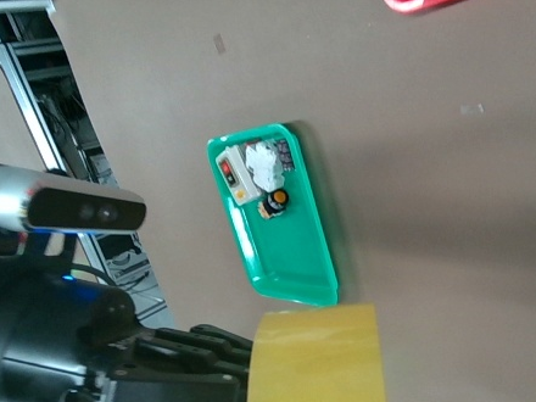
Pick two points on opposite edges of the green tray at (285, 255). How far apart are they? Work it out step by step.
True size ≈ 33.0 cm
Opposite edges: (248, 131), (296, 301)
Size in pixels = √((296 − 248)² + (301 − 131)²) = 177 px
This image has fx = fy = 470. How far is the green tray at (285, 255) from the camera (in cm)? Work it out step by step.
Distance = focal length × true size / size in pixels = 470 × 33.0 / 177 = 87.6 cm
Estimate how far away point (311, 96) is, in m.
0.711
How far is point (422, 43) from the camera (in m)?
0.553
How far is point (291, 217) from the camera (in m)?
0.859
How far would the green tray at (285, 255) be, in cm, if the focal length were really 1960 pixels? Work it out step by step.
Distance = focal length × true size / size in pixels = 1960 × 33.0 / 177 = 365.4 cm
